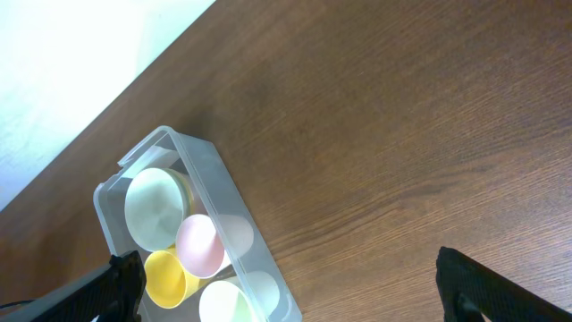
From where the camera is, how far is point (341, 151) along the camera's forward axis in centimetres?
37.4

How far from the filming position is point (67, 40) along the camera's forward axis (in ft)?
1.44

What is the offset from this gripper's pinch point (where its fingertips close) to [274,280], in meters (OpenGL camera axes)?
(-0.011, -0.122, -0.282)

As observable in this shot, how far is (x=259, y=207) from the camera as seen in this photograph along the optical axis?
423 mm

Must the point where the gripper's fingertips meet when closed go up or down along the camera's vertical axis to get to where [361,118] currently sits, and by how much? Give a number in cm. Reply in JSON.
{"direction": "up", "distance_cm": 8.7}

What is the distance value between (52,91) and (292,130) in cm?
44.3

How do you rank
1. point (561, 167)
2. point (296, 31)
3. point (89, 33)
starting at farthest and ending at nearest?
1. point (89, 33)
2. point (296, 31)
3. point (561, 167)

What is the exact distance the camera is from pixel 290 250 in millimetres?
398

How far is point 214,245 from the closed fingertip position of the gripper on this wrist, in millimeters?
268

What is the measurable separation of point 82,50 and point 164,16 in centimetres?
14.2

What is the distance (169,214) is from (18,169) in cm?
50.5

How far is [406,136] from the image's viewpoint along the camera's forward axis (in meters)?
0.34

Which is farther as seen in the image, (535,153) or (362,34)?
(362,34)

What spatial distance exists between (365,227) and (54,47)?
526 mm

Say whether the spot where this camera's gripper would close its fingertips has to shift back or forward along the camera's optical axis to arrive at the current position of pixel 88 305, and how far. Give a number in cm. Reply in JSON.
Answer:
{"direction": "back", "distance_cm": 2.5}

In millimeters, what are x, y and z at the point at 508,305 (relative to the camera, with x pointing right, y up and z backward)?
(51, -33, -65)

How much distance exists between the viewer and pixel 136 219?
1.426ft

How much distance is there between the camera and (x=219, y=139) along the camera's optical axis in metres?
0.46

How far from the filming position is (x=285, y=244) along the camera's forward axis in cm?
40.2

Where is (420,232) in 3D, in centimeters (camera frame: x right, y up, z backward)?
(15.6, -8.2, -32.9)

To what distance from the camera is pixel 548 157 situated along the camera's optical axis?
0.28 metres

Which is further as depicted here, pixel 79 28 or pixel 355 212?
pixel 79 28

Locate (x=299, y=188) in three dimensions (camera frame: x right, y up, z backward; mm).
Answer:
(22, -39, -397)

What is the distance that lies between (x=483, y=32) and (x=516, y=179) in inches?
6.34

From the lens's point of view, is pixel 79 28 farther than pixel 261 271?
Yes

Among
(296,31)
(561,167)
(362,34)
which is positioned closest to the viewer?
(561,167)

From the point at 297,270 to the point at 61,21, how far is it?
0.48 metres
